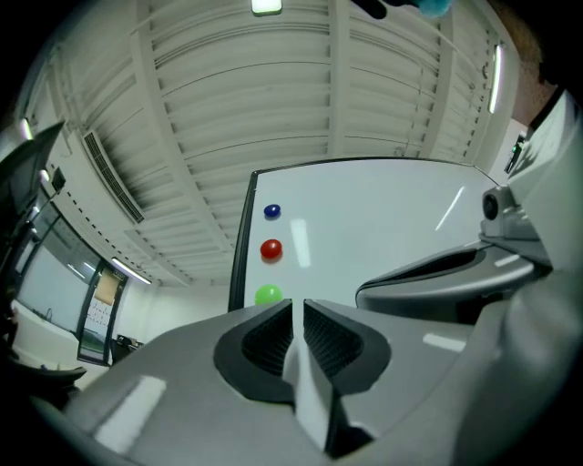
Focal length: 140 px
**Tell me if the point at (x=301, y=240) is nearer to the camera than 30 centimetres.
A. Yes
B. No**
A

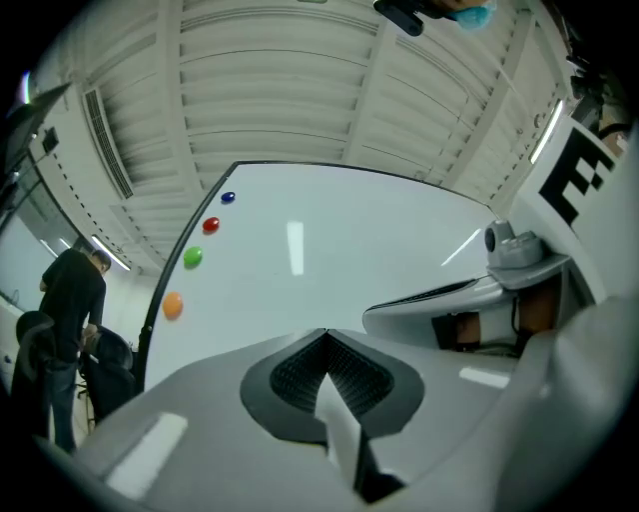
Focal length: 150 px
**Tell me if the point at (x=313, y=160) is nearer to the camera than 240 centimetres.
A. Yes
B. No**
A

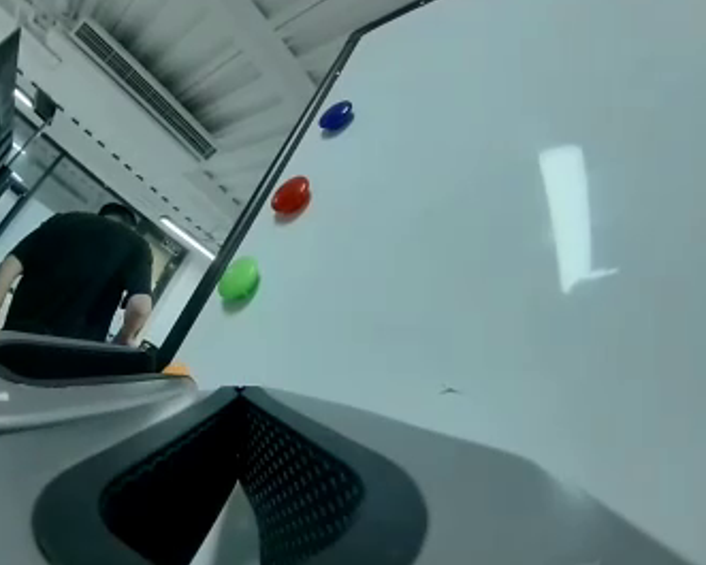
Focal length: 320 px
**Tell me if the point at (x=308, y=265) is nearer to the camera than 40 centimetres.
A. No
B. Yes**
B

